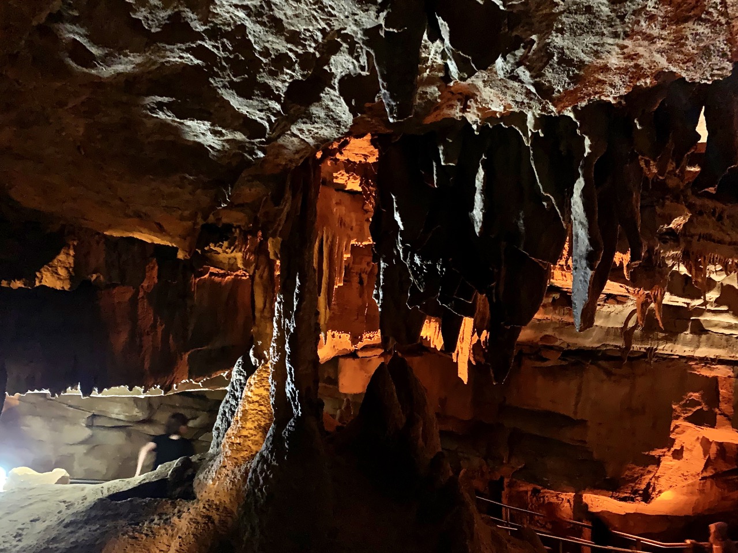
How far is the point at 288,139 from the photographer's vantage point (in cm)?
283

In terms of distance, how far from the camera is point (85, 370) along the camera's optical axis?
4.05 m

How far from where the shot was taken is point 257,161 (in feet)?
9.86

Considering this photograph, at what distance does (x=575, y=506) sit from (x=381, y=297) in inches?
242

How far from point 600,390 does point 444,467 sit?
13.3 ft

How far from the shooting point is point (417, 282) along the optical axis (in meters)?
3.04

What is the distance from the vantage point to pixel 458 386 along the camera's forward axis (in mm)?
7359

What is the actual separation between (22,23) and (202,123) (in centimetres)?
93

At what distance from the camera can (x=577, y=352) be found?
680 centimetres

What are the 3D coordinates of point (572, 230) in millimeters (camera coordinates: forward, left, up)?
(2498, -1063, 240)

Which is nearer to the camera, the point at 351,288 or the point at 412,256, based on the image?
the point at 412,256

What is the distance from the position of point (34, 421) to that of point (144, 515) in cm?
766

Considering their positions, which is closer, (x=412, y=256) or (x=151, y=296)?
(x=412, y=256)

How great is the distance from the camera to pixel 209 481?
362 cm

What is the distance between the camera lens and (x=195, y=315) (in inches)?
195

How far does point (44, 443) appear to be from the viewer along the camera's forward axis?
9273 mm

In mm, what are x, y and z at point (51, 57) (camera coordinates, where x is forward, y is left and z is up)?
(1883, 1254, 865)

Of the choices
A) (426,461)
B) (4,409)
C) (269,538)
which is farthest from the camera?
(4,409)

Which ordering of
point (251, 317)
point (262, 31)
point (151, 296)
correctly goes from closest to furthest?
point (262, 31) < point (151, 296) < point (251, 317)

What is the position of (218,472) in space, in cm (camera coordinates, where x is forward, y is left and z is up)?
(360, 113, -148)

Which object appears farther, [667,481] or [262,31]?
[667,481]

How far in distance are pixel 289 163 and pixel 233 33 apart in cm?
132

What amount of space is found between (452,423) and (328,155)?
509 cm
